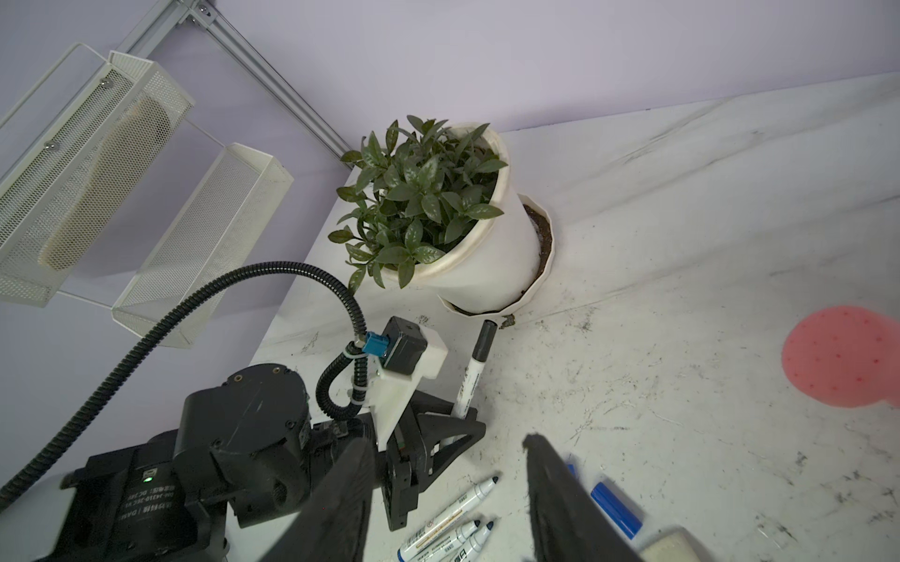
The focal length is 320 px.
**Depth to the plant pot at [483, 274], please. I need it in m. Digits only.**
0.298

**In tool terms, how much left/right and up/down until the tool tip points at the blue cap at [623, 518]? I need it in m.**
0.133 right, 0.166 down

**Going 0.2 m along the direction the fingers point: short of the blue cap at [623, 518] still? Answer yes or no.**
no

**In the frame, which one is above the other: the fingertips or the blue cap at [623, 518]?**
the fingertips

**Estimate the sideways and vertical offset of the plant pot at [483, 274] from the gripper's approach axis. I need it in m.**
0.039 right, 0.048 down

